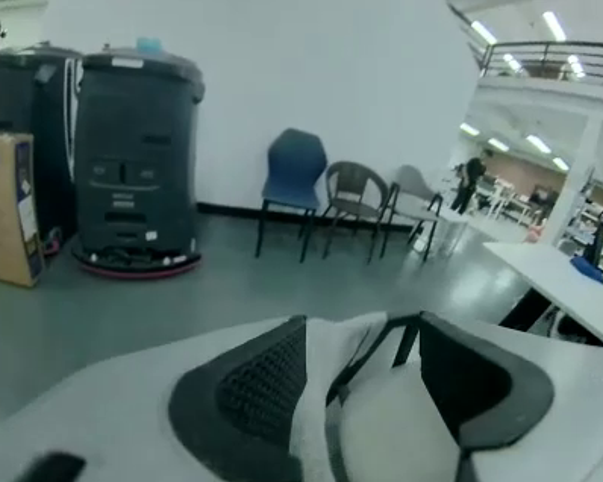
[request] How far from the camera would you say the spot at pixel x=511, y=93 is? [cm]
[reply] 236.1 cm from the camera.
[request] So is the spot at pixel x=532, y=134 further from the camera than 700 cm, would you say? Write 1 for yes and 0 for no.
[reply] 0
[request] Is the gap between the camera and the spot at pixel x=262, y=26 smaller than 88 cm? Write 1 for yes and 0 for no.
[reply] 0
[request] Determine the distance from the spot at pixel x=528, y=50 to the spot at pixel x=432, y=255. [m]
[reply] Just about 4.773 m.
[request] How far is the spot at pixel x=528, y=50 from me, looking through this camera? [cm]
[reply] 205.9 cm or so.
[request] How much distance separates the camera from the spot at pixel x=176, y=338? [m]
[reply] I'd say 0.960 m.
